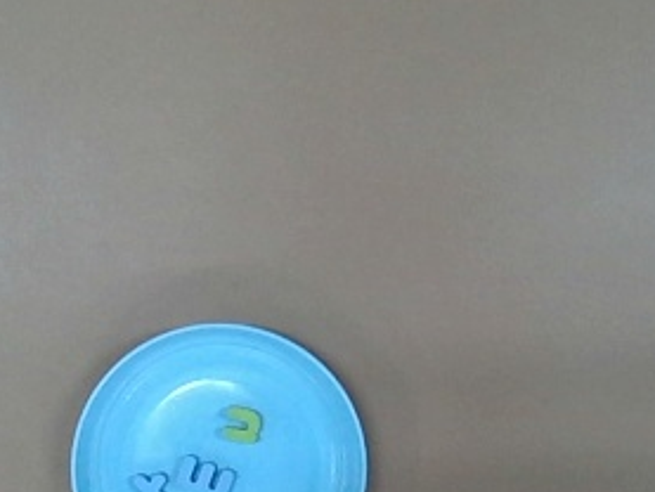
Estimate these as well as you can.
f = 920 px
Query: How far do you reckon the spot at [284, 138] is from the spot at [625, 131]?
1: 0.240 m 2: 0.167 m
Result: 1
Query: i need the depth for the spot at [625, 131]
1: 0.666 m 2: 0.175 m 3: 1.299 m 4: 0.341 m
Result: 1
Query: Estimate depth: the spot at [507, 112].
1: 1.333 m 2: 0.659 m
Result: 2
Query: Next, the distance between the spot at [580, 221] and the spot at [24, 159].
1: 0.209 m 2: 0.388 m 3: 0.721 m
Result: 2
Query: what depth is the spot at [24, 159] at
1: 0.627 m 2: 0.914 m
Result: 1
Query: Estimate depth: the spot at [580, 221].
1: 0.660 m 2: 0.069 m 3: 0.311 m 4: 0.146 m
Result: 1
Query: Estimate the distance from the camera to the spot at [39, 360].
1: 2.389 m 2: 0.974 m 3: 0.622 m 4: 1.526 m
Result: 3
Query: The spot at [360, 457] is how far from the camera?
1: 0.128 m 2: 0.281 m 3: 0.614 m
Result: 3
